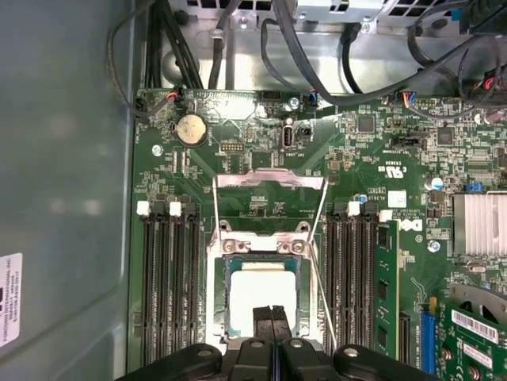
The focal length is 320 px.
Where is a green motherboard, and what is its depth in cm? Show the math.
Position in the image: (261, 188)
Edge pixels: (132, 229), (464, 238)
Apparent span = √((464 − 132)² + (238 − 229)²) = 332 px
Actual span ≈ 22.6 cm
Distance from the camera = focal length × actual span ÷ apparent span = 320 × 22.6 ÷ 332 = 21.8 cm
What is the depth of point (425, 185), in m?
0.221
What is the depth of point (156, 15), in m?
0.230
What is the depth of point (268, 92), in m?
0.217
